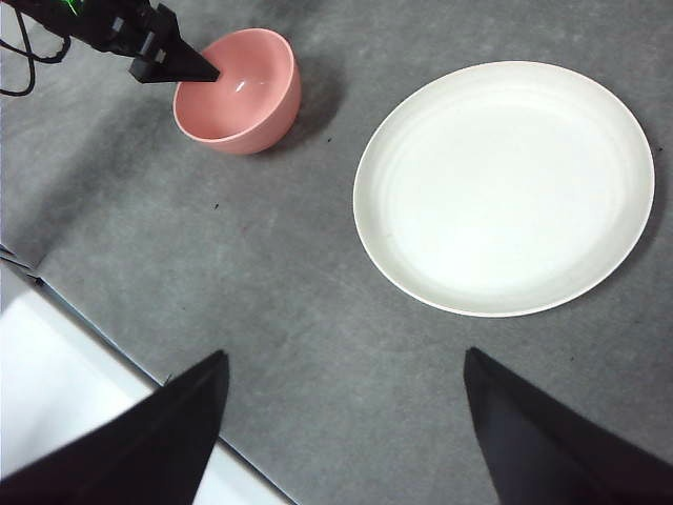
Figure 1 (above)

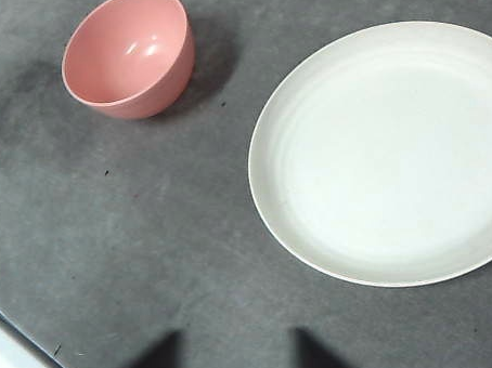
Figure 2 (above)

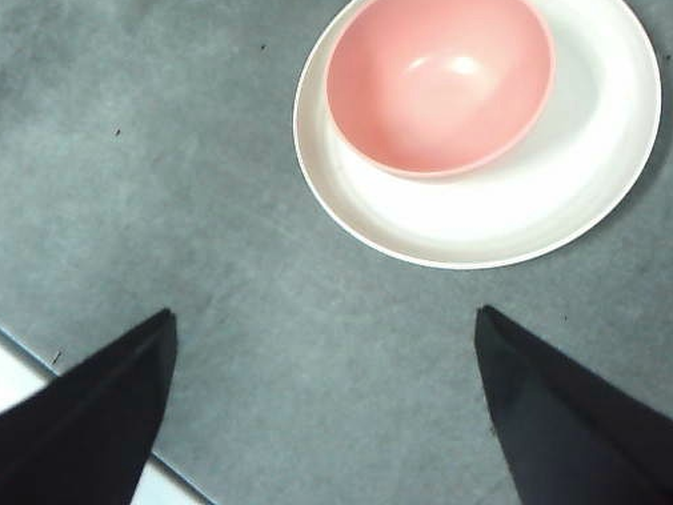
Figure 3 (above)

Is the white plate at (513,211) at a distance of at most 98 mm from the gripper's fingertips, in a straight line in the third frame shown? No.
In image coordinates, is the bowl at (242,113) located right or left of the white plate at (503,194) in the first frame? left
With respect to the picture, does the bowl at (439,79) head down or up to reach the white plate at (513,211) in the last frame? down
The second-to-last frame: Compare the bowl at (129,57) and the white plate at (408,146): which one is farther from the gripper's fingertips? bowl
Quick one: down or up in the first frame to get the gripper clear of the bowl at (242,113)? down
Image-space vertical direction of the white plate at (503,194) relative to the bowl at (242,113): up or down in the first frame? down
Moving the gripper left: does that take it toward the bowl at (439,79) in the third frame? No.
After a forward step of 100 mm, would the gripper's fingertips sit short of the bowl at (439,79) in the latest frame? Yes.
